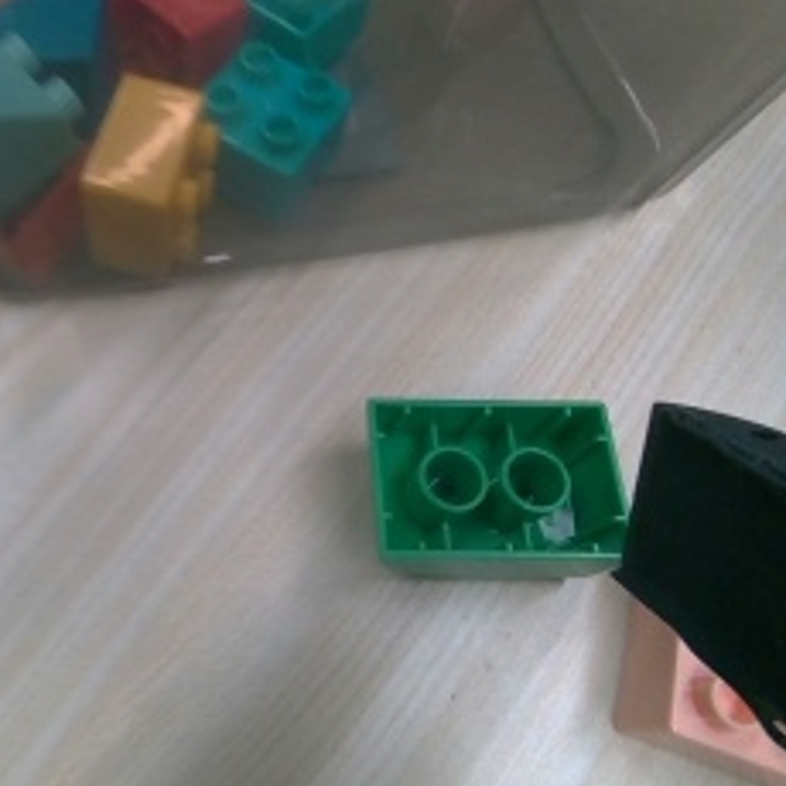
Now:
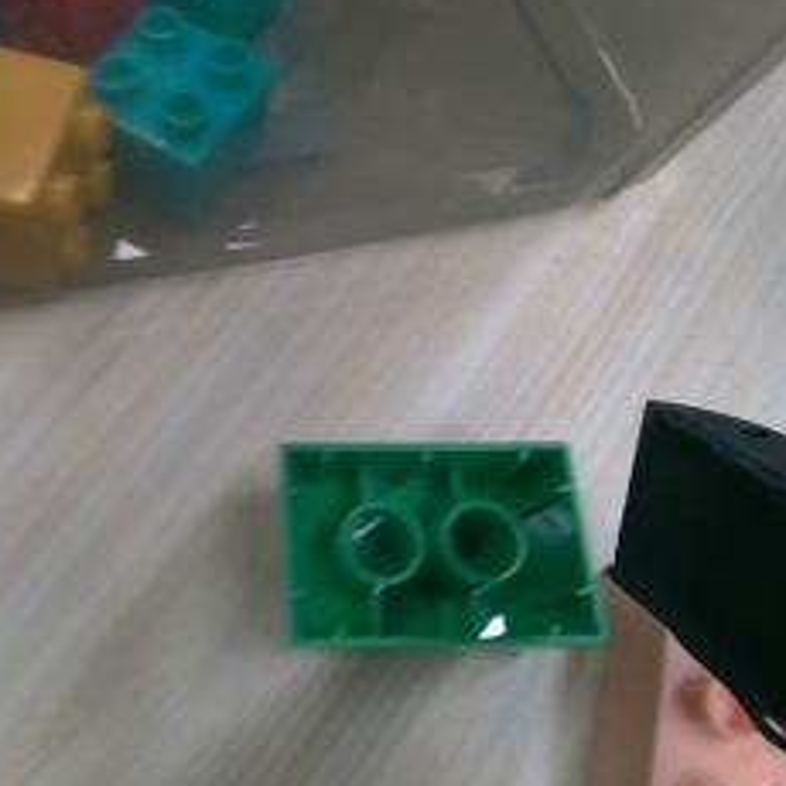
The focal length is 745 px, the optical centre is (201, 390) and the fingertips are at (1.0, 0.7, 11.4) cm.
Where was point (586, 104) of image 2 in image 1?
[612, 130]
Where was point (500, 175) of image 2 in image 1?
[538, 189]
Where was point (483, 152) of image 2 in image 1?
[523, 169]
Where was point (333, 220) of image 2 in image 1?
[398, 224]
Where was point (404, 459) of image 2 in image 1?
[469, 414]
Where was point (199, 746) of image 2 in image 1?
[297, 651]
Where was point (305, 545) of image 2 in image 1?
[389, 480]
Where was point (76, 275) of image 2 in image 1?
[183, 265]
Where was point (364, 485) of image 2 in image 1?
[434, 437]
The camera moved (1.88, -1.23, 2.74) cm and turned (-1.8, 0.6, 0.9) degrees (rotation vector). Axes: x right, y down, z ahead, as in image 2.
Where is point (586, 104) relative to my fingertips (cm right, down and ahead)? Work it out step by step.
In image 1: (612, 130)
Lens distortion: small, but the shift is too small to rely on once the turn is undone
Estimated depth ≈ 12.6 cm
Right of the camera = (x - centre x) · depth / focal length = (586 - 201) · 12.6 / 745 = 6.5 cm
Down from the camera = (y - centre y) · depth / focal length = (104 - 390) · 12.6 / 745 = -4.8 cm
Offset = (right, down, depth) - fingertips = (6.5, -4.8, 12.6) - (1.0, 0.7, 11.4) = (5.5, -5.5, 1.2) cm
Between the fingers? no
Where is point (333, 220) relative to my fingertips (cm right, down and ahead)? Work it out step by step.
In image 1: (398, 224)
Lens distortion: small
Corrected for the turn = (398, 224) rotated by (1.8, -0.6, -0.9) degrees = (388, 197)
Shift in x = 388 - 333 = 55 px
Pixels from centre = 388 - 201 = 187 px
Depth = (focal length · move right - pixels from centre · move ahead) / shift = (745 · 1.88 - 187 · 2.74) / 55 = (1400.6 - 512.38) / 55 = 888.22 / 55 = 16.1 cm
Right of the camera = (x - centre x) · depth / focal length = (333 - 201) · 16.1 / 745 = 2.9 cm
Down from the camera = (y - centre y) · depth / focal length = (220 - 390) · 16.1 / 745 = -3.7 cm
Offset = (right, down, depth) - fingertips = (2.9, -3.7, 16.1) - (1.0, 0.7, 11.4) = (1.9, -4.4, 4.7) cm
Between the fingers? no
